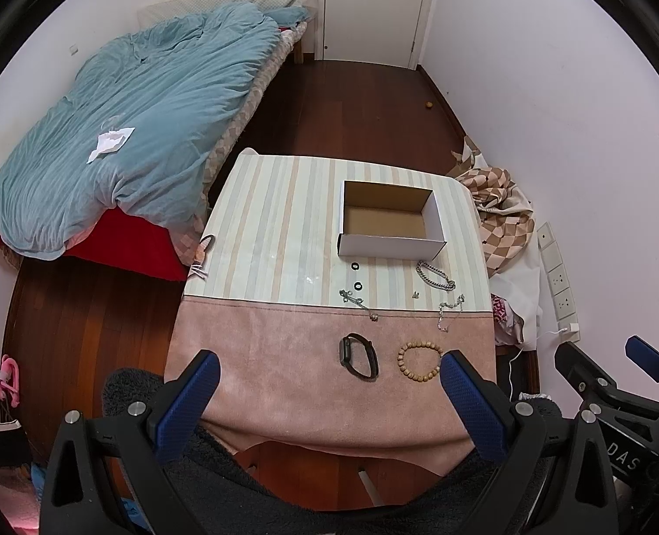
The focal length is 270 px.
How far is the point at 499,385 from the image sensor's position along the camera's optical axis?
0.743m

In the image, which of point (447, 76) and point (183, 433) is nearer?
point (183, 433)

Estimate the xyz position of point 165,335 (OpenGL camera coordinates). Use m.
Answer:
(-0.587, -0.239, -0.809)

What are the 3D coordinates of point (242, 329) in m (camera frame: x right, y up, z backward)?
(-0.140, -0.099, -0.407)

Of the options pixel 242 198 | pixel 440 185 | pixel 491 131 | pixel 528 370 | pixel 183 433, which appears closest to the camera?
pixel 183 433

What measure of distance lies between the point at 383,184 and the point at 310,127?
111.7 cm

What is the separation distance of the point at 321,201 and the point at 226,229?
19.7 centimetres

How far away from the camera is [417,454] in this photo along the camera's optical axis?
36.0 centimetres

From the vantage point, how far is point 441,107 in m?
1.564

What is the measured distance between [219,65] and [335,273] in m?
0.773

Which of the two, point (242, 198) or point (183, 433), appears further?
point (242, 198)

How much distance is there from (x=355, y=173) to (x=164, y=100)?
0.532 meters

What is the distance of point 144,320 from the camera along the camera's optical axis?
82.4cm

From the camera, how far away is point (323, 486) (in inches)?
24.21

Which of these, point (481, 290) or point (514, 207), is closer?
point (481, 290)

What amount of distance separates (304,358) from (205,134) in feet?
1.694

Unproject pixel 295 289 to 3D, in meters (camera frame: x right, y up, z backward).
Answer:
(-0.056, -0.037, -0.442)

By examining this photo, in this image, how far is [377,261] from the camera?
473 millimetres

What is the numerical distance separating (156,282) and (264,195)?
68.2cm

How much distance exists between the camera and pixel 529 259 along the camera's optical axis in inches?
30.97

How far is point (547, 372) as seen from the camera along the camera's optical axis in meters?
0.662

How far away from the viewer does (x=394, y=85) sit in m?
1.705

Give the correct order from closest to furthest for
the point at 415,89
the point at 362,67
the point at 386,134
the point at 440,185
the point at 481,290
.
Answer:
1. the point at 481,290
2. the point at 440,185
3. the point at 386,134
4. the point at 415,89
5. the point at 362,67
